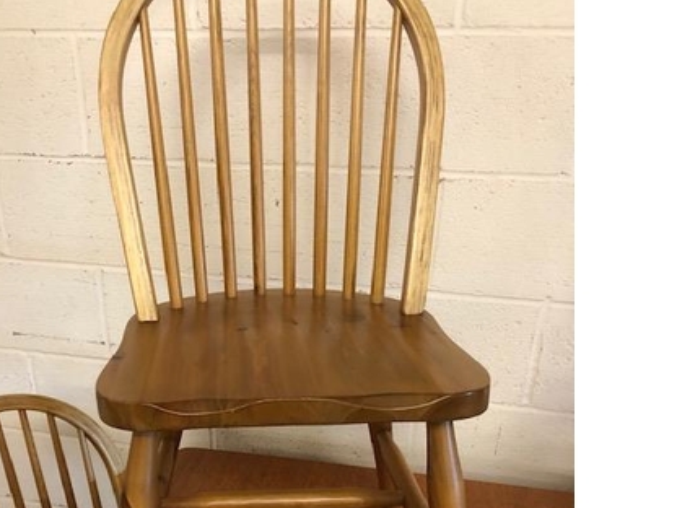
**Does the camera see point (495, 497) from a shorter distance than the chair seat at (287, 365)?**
No

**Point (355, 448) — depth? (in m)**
The range from the camera to point (355, 448) is 1.631 m.

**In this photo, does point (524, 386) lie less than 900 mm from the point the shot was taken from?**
No

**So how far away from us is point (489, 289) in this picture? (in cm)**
Point (489, 289) is at a depth of 147.4 cm.

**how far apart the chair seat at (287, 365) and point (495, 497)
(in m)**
Measured point to point, the chair seat at (287, 365) and point (495, 497) are 0.566 m apart.

